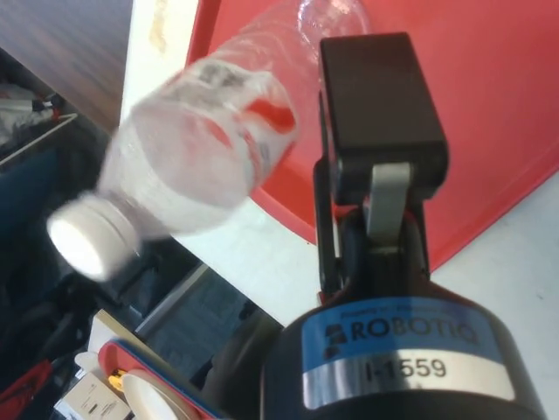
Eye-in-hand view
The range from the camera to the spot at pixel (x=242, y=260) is 59.7 cm.
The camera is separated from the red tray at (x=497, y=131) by 33.4 cm.
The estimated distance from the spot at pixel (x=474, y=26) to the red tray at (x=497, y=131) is 6.7 cm.
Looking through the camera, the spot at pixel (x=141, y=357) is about 117.6 cm away.
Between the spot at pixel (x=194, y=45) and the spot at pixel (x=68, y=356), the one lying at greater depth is the spot at pixel (x=68, y=356).
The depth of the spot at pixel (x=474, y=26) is 30.2 cm.
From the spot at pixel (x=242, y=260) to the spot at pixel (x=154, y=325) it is 99.4 cm.
